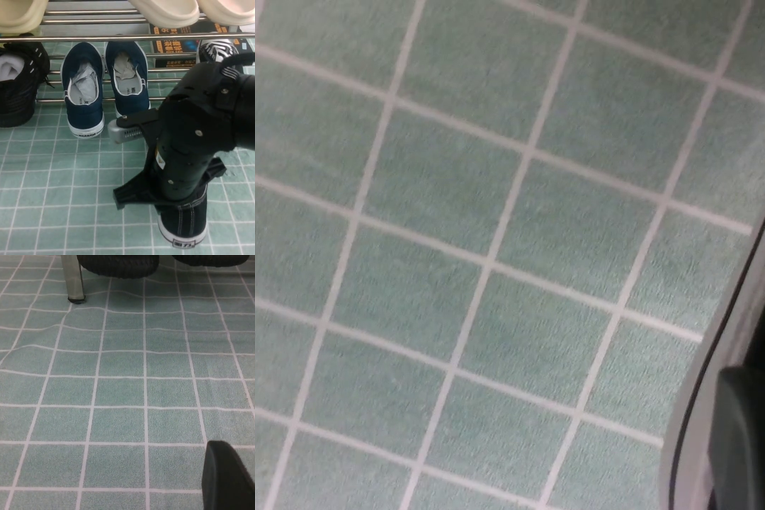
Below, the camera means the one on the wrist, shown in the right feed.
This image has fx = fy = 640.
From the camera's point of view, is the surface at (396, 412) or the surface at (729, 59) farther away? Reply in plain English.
The surface at (396, 412) is further away.
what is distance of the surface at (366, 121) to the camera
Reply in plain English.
Approximately 19.5 centimeters.
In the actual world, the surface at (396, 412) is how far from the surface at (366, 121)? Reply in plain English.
Looks like 9.6 centimeters.
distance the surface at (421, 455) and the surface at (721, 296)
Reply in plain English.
11.1 centimeters or so.
